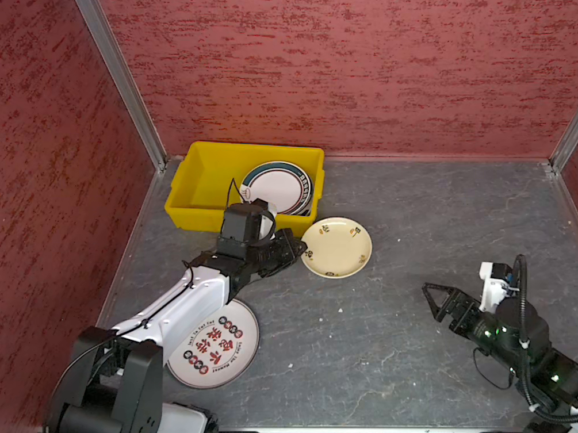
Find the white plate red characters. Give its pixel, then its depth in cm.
(223, 353), 86.8 cm
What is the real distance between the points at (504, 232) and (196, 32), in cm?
90.8
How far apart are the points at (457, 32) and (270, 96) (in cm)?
49.2
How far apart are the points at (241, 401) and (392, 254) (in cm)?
46.9
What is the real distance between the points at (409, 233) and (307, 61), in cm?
50.5
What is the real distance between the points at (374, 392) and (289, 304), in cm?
26.4
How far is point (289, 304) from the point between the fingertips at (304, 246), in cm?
15.6
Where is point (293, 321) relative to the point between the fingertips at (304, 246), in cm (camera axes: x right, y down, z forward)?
-2.7, 16.8, 3.2
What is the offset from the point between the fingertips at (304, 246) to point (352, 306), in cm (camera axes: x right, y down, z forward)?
10.4, 14.4, 6.1
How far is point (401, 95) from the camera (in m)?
1.106
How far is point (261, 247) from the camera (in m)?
0.759
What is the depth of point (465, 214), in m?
1.129
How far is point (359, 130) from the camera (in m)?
1.198
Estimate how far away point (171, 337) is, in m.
0.502
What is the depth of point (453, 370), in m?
0.859
